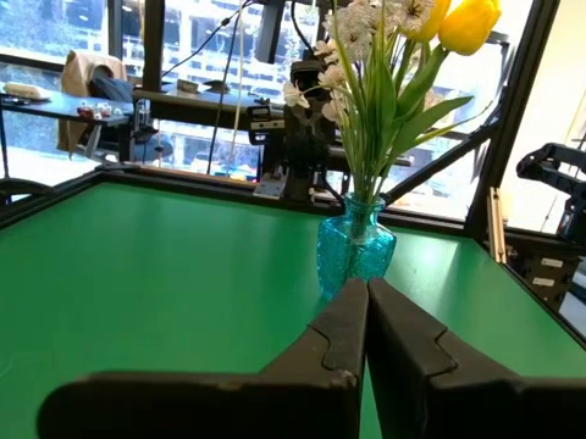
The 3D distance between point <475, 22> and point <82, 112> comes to 2.27 m.
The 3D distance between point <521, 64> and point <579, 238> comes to 0.40 m.
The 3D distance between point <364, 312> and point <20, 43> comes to 4.40 m.
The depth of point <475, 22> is 0.29 m.
